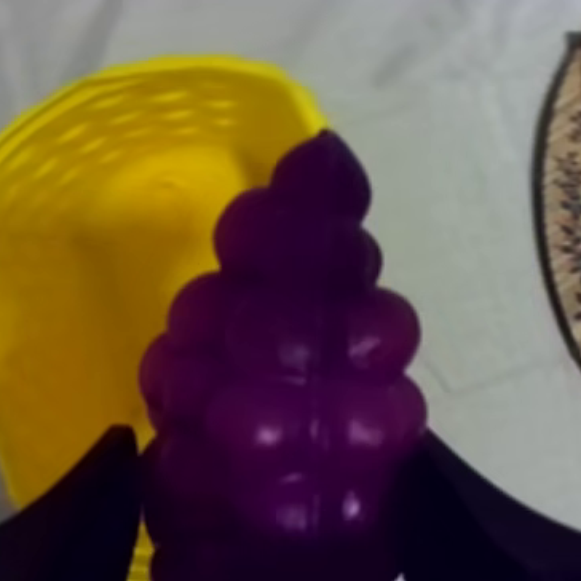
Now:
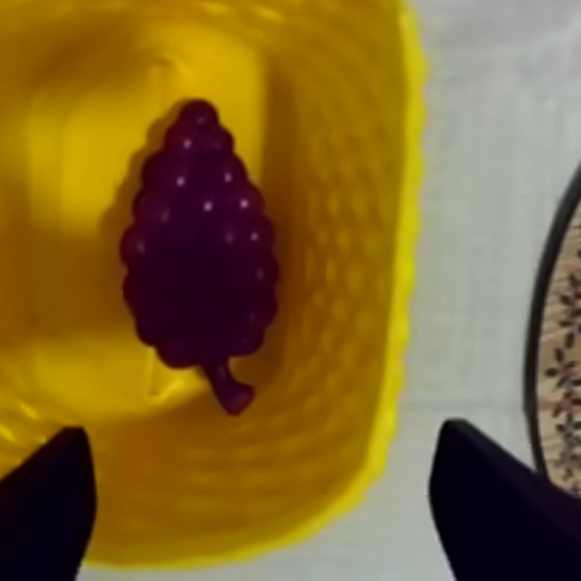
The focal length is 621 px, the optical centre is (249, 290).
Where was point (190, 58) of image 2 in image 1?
[186, 174]
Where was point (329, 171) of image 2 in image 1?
hidden
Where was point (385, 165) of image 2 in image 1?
hidden
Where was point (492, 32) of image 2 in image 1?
[416, 53]
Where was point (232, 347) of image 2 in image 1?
moved
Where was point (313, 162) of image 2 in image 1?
hidden
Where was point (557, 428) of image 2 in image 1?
out of view
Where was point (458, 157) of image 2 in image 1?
[428, 167]
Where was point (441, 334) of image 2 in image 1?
[470, 318]
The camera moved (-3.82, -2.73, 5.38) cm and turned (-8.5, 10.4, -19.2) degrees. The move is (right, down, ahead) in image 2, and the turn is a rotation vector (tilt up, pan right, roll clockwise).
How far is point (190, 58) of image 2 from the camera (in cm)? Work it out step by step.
Same point in image 1: (186, 174)
Lens distortion: too large to triangulate
Depth by eye ≈ 27.5 cm
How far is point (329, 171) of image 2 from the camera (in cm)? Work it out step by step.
Same point in image 1: hidden, so can't triangulate
Depth by eye ≈ 25.4 cm
